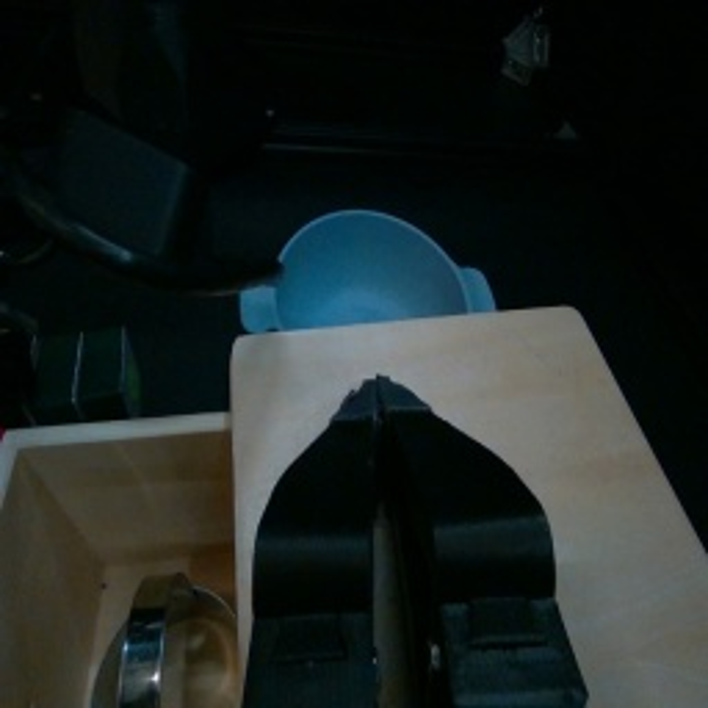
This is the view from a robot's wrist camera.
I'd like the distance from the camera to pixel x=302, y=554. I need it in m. About 0.072 meters from the camera.
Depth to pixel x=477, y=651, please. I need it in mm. Looks like 67 millimeters.
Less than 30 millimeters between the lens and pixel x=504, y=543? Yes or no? No
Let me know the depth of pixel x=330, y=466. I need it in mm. Depth: 92 millimeters.
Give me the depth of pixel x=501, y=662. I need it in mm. 66 millimeters or so.
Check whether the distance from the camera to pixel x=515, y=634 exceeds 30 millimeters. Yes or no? Yes
